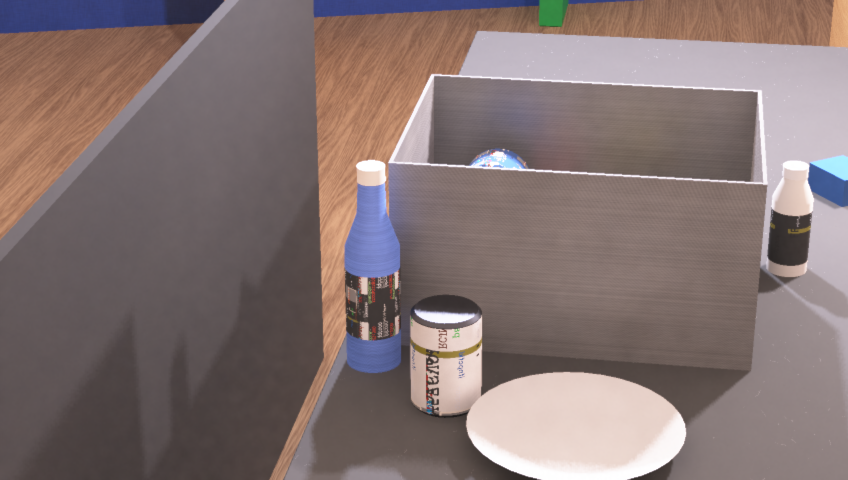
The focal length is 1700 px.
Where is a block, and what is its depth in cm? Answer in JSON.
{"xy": [830, 179], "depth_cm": 227.7}
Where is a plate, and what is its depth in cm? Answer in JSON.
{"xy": [575, 427], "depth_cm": 173.4}
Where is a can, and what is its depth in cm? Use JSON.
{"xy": [445, 355], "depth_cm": 172.6}
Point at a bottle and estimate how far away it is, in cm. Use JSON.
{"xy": [372, 278], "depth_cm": 180.2}
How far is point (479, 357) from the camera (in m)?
1.754
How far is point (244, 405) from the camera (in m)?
2.713
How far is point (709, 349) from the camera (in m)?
1.849
